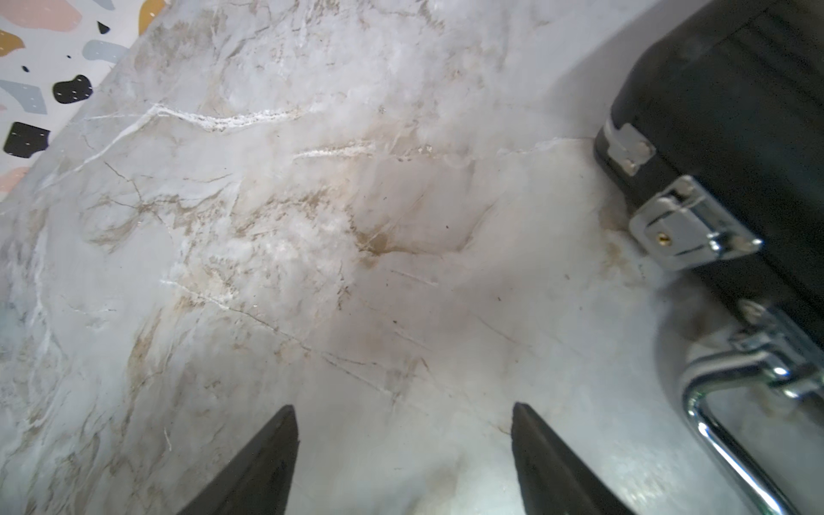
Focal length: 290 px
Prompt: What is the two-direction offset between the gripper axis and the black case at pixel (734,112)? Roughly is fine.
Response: 88mm right, 85mm up

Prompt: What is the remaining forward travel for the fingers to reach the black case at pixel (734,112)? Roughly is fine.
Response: 24mm

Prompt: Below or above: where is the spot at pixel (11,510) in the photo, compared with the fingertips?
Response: below

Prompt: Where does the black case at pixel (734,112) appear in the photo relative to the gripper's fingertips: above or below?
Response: above

